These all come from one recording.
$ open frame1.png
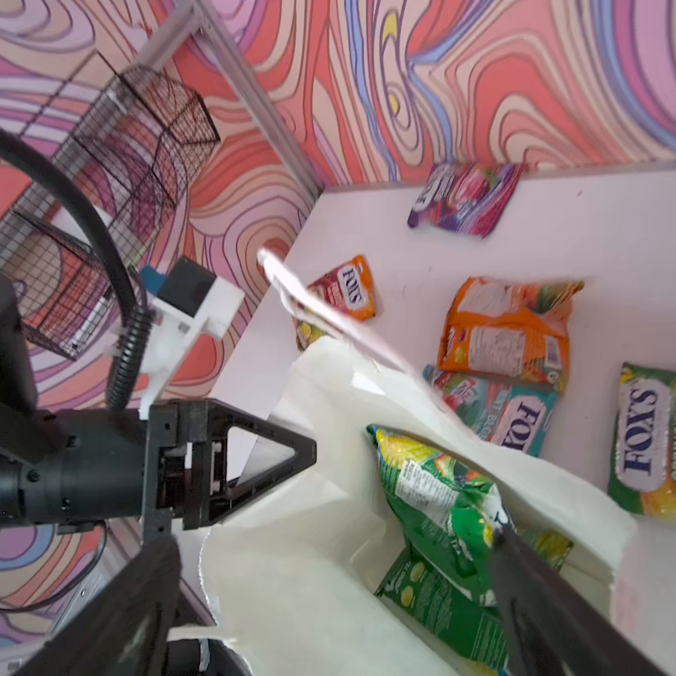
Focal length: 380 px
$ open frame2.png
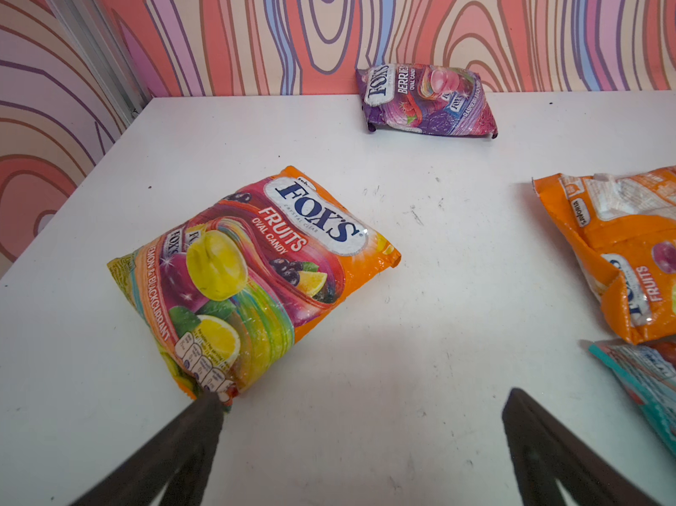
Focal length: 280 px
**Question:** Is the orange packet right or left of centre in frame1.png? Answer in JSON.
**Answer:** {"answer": "right"}

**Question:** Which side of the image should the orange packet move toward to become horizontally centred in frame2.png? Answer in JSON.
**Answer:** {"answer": "left"}

